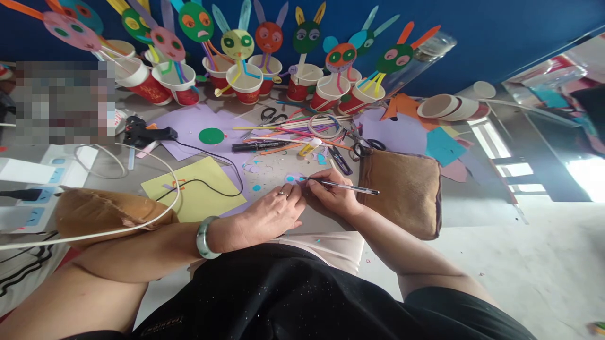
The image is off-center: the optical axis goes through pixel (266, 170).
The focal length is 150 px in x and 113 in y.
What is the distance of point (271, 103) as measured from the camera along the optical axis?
39.7 cm

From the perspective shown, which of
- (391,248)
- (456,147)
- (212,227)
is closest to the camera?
(212,227)

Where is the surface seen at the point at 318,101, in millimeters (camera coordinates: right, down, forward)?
(124, -218, 360)

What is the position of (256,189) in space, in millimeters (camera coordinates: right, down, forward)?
(-21, 55, 312)

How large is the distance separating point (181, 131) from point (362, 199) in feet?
1.427

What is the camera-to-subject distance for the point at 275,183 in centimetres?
32.1

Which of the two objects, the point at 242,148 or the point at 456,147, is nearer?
the point at 242,148

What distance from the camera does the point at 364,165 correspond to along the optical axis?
0.352 m

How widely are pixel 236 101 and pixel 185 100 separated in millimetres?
120

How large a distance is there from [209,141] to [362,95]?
37.0cm

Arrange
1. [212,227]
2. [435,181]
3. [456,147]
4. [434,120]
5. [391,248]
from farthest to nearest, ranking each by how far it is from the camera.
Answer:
[434,120] → [456,147] → [435,181] → [391,248] → [212,227]

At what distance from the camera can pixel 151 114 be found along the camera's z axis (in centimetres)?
33.5

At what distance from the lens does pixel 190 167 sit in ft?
1.016

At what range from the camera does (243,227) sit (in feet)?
0.654

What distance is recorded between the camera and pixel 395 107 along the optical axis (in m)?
0.435

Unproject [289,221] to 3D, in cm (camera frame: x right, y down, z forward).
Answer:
(3.6, 10.7, 23.4)

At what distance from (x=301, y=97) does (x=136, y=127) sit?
1.253 feet

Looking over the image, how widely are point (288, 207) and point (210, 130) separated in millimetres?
273

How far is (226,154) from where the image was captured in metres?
0.328

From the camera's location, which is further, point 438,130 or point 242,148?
point 438,130

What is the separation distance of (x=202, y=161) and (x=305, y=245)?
1.306ft

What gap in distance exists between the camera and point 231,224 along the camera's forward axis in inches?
7.97
